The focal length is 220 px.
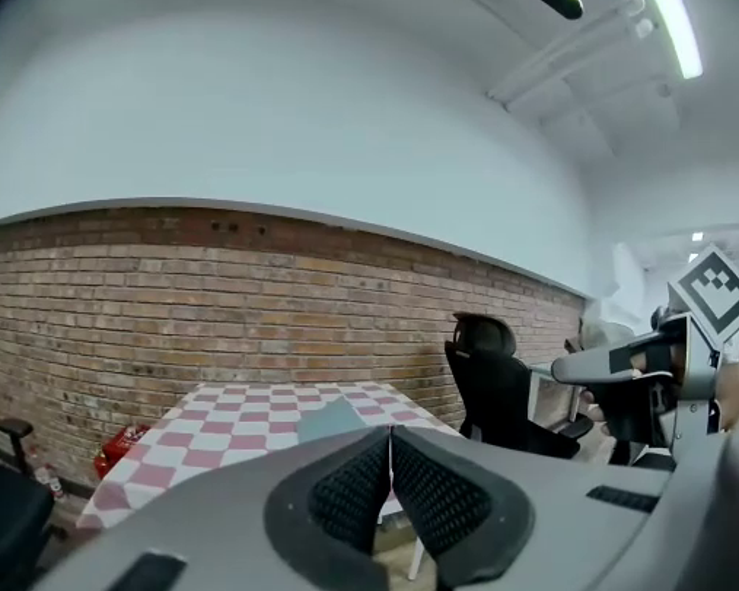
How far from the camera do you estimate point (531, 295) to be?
4.738 ft

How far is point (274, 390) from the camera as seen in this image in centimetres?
75.7

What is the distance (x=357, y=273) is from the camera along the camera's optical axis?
3.218 feet

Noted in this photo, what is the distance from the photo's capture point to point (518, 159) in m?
1.311

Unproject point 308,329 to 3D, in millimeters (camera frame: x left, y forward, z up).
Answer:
(255, 889, -136)

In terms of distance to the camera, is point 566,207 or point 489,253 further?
point 566,207

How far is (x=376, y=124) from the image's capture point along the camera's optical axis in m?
0.918

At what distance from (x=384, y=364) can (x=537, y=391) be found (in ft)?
4.463

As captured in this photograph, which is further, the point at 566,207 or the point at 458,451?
the point at 566,207

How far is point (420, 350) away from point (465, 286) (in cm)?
47.0

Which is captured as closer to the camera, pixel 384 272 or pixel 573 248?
pixel 384 272

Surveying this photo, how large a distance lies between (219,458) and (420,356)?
93.0 centimetres

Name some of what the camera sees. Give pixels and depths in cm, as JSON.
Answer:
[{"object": "table", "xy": [200, 415], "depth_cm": 48.4}]

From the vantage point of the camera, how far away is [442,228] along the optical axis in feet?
3.303

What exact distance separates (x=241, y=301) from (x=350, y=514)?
900mm

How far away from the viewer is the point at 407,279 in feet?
3.497

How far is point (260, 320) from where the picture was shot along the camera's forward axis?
82.6cm

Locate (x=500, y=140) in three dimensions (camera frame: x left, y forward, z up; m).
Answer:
(-0.892, 1.251, 1.122)
